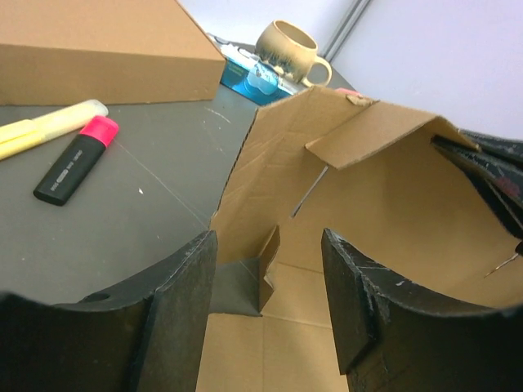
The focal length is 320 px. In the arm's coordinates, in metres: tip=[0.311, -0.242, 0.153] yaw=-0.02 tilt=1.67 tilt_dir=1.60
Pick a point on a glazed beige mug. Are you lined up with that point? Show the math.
Glazed beige mug: at (283, 46)
Spot straight below the gripper: (188, 342)
Offset right in the picture ≈ 0.045 m
Offset up in the picture ≈ 0.426 m
Picture right, in the arm's axes = (cos(yaw), sin(yaw)) = (cos(-0.02), sin(-0.02)) = (1.000, -0.020)
Picture up, in the arm's axes = (-sin(yaw), cos(yaw)) = (0.020, 1.000)
Move = offset right × picture right + offset up × picture up = 0.045 × (1.000, -0.020) + 0.426 × (0.020, 1.000) = (0.054, 0.425) m
Goal = tip + move = (0.311, -0.242) + (0.054, 0.425) = (0.365, 0.183) m
Length of the move = √(0.054² + 0.425²) = 0.428 m
Lined up (within 0.02 m)? 0.428 ≥ 0.02, so no
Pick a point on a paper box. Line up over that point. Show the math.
Paper box: at (69, 51)
Spot straight below the gripper: (188, 342)
Offset right in the picture ≈ -0.171 m
Offset up in the picture ≈ 0.205 m
Picture right, in the arm's axes = (cos(yaw), sin(yaw)) = (cos(-0.02), sin(-0.02)) = (1.000, -0.020)
Picture up, in the arm's axes = (-sin(yaw), cos(yaw)) = (0.020, 1.000)
Move = offset right × picture right + offset up × picture up = -0.171 × (1.000, -0.020) + 0.205 × (0.020, 1.000) = (-0.167, 0.208) m
Goal = tip + move = (0.311, -0.242) + (-0.167, 0.208) = (0.144, -0.034) m
Length of the move = √((-0.167)² + 0.208²) = 0.267 m
Already lined up (within 0.02 m)? 0.267 ≥ 0.02, so no
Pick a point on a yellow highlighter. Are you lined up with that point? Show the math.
Yellow highlighter: at (22, 135)
Spot straight below the gripper: (188, 342)
Offset right in the picture ≈ -0.175 m
Offset up in the picture ≈ 0.130 m
Picture right, in the arm's axes = (cos(yaw), sin(yaw)) = (cos(-0.02), sin(-0.02)) = (1.000, -0.020)
Picture up, in the arm's axes = (-sin(yaw), cos(yaw)) = (0.020, 1.000)
Move = offset right × picture right + offset up × picture up = -0.175 × (1.000, -0.020) + 0.130 × (0.020, 1.000) = (-0.172, 0.134) m
Goal = tip + move = (0.311, -0.242) + (-0.172, 0.134) = (0.139, -0.108) m
Length of the move = √((-0.172)² + 0.134²) = 0.218 m
Lined up (within 0.02 m)? 0.218 ≥ 0.02, so no
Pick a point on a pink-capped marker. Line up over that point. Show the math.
Pink-capped marker: at (78, 158)
Spot straight below the gripper: (188, 342)
Offset right in the picture ≈ -0.128 m
Offset up in the picture ≈ 0.124 m
Picture right, in the arm's axes = (cos(yaw), sin(yaw)) = (cos(-0.02), sin(-0.02)) = (1.000, -0.020)
Picture up, in the arm's axes = (-sin(yaw), cos(yaw)) = (0.020, 1.000)
Move = offset right × picture right + offset up × picture up = -0.128 × (1.000, -0.020) + 0.124 × (0.020, 1.000) = (-0.126, 0.127) m
Goal = tip + move = (0.311, -0.242) + (-0.126, 0.127) = (0.185, -0.115) m
Length of the move = √((-0.126)² + 0.127²) = 0.179 m
Already lined up (within 0.02 m)? 0.179 ≥ 0.02, so no
